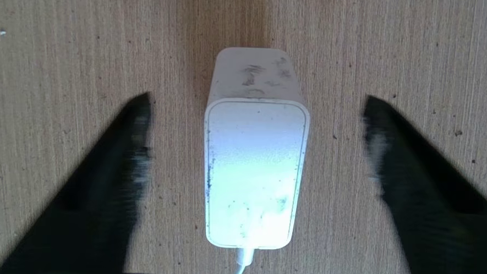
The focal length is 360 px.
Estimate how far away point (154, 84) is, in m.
0.161
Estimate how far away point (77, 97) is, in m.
0.164
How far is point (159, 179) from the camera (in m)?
0.168
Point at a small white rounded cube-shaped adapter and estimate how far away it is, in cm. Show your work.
Pixel: (257, 116)
Endpoints: (205, 146), (305, 150)
Size in the image = √((305 - 205)² + (150 - 146)²) = 100 px
Real size ≈ 3.0 cm
Distance = focal length · real size / size in the image = 360 · 3.0 / 100 = 10.8 cm
